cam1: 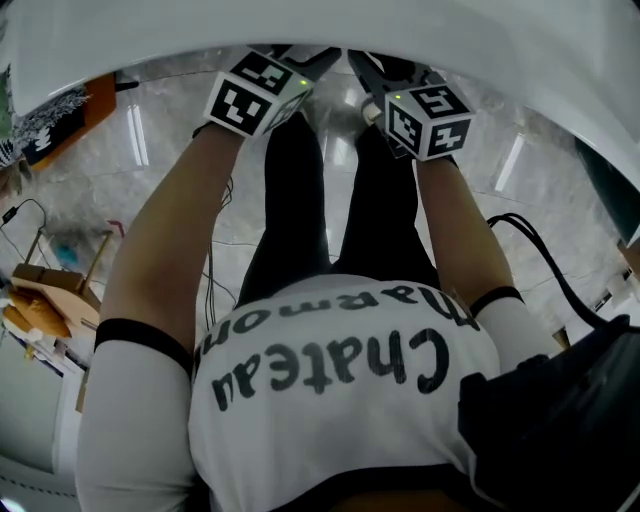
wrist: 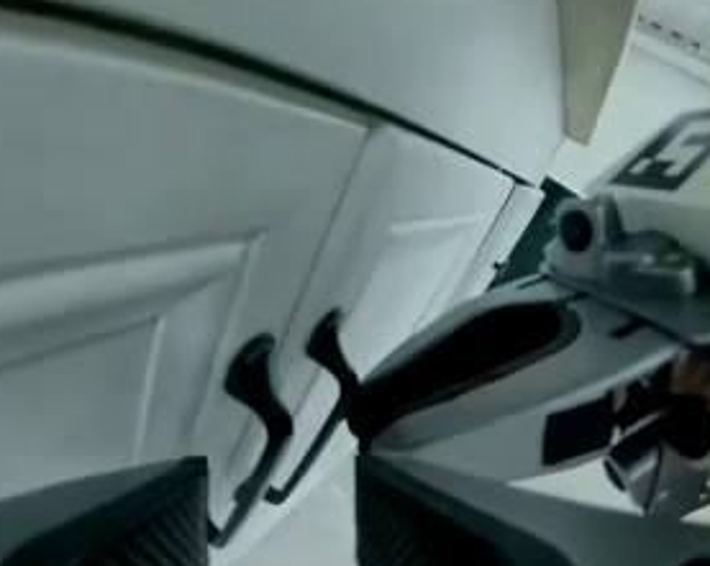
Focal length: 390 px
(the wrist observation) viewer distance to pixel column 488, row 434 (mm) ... 106
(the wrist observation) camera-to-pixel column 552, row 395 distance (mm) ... 105
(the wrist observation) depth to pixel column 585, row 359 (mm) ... 111
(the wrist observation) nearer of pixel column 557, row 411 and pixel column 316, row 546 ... pixel column 557, row 411
